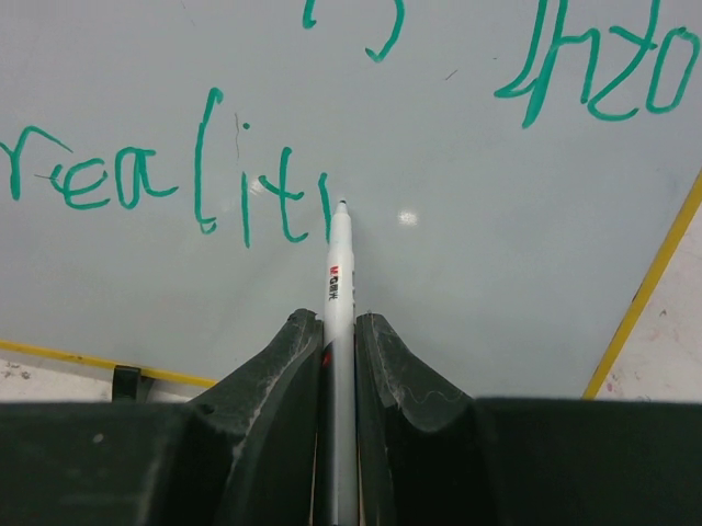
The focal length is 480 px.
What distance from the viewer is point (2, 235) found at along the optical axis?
227 mm

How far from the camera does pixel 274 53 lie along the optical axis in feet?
0.59

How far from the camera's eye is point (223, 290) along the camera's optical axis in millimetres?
233

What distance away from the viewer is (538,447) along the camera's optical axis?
3.1 centimetres

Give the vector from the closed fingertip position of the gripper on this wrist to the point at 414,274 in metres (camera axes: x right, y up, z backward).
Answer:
(0.033, 0.013, -0.070)

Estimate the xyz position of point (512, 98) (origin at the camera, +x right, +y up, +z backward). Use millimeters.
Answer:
(62, 63, -181)

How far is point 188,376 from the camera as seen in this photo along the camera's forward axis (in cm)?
26.1

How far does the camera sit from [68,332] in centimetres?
25.3

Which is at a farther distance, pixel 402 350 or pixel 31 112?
pixel 31 112

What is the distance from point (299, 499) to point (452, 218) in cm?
14.9

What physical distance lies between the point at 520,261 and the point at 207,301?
15.0 centimetres

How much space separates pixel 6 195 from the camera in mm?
217

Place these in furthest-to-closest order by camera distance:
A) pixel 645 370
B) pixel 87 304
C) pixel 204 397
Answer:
pixel 645 370, pixel 87 304, pixel 204 397

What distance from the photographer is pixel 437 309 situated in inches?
8.95

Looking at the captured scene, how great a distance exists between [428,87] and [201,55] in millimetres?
88

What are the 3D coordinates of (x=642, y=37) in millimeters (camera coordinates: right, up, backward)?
(104, 81, -169)

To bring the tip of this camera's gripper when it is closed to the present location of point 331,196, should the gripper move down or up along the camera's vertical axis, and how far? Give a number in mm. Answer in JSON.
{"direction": "up", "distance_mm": 46}

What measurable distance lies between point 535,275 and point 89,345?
0.23 meters

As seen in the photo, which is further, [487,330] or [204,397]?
[487,330]

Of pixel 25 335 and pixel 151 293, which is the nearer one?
pixel 151 293

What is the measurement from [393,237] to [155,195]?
10.8cm

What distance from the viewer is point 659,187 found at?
0.19 metres

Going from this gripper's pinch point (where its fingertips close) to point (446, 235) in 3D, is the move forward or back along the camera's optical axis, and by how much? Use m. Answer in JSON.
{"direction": "forward", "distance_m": 0.060}

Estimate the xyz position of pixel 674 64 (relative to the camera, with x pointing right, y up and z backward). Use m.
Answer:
(0.118, 0.072, -0.172)

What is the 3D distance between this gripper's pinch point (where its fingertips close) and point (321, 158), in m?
0.08

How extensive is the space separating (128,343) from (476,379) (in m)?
0.18

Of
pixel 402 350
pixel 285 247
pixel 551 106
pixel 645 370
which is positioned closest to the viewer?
pixel 402 350
